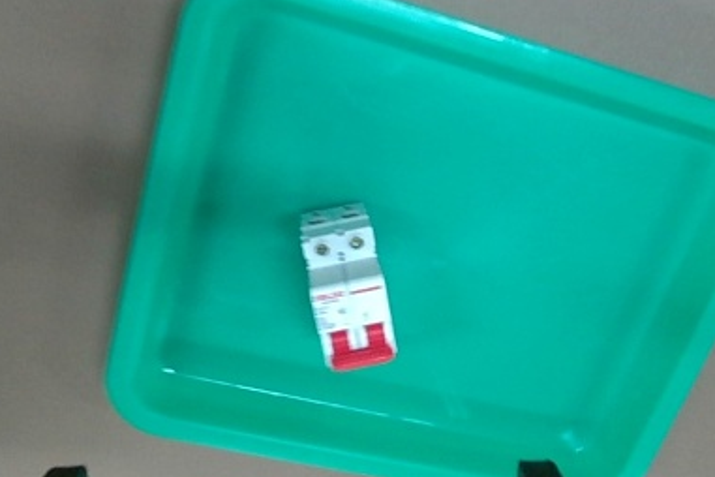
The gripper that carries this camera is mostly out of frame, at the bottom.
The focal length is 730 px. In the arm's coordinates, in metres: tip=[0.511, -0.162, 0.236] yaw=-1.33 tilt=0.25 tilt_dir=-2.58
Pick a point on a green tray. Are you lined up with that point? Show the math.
Green tray: pixel (575, 213)
Spot straight below the gripper: (290, 170)
Error right in the image ≈ 0.159 m
Error up in the image ≈ -0.031 m
Image right, in the arm's axes = (cos(yaw), sin(yaw)) = (cos(-1.33), sin(-1.33)) = (0.238, -0.971)
Image up, in the arm's axes = (-sin(yaw), cos(yaw)) = (0.971, 0.238)
Move = error right × image right + error up × image up = 0.159 × (0.238, -0.971) + (-0.031) × (0.971, 0.238) = (0.008, -0.162) m
Target = tip + move = (0.511, -0.162) + (0.008, -0.162) = (0.519, -0.324) m
Length of the move = √(0.008² + (-0.162)²) = 0.162 m
Lined up (within 0.02 m)? 0.162 ≥ 0.02, so no
